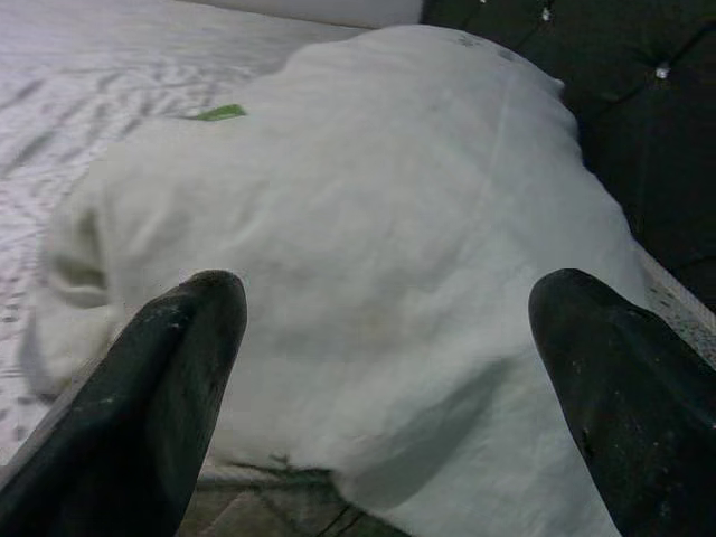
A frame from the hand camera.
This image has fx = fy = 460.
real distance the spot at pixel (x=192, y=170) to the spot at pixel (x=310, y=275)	3.4 inches
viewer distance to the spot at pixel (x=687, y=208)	17.6 inches
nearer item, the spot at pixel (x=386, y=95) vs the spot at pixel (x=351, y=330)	The spot at pixel (x=351, y=330)
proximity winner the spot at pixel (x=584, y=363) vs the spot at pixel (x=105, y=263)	The spot at pixel (x=584, y=363)
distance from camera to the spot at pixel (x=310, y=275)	8.4 inches
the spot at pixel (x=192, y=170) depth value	9.2 inches
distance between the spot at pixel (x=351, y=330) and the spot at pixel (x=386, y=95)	6.2 inches
